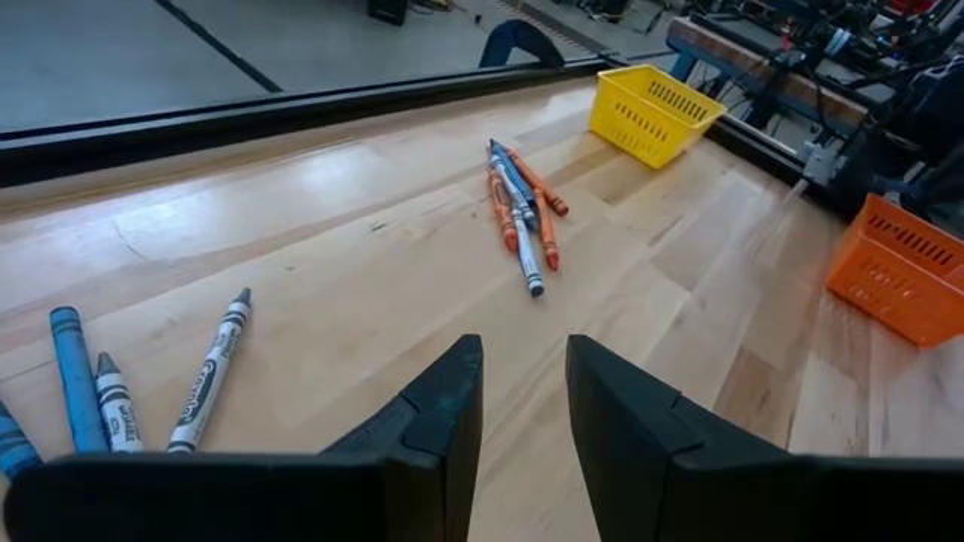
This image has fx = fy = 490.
How far do the arm's fingertips sit from the red-orange crayon located at (x=547, y=234)? I need it in centimeters. No need to be exact. Number only.
23

How far is the blue crayon located at (x=65, y=318) displaced sideways from the gripper fingers? I need it in centimeters. No need to be exact.
left 17

How far must I push the gripper forward so the fingertips line up with the blue crayon located at (x=65, y=318)? I need it in centimeters. No need to be exact. Number only.
7

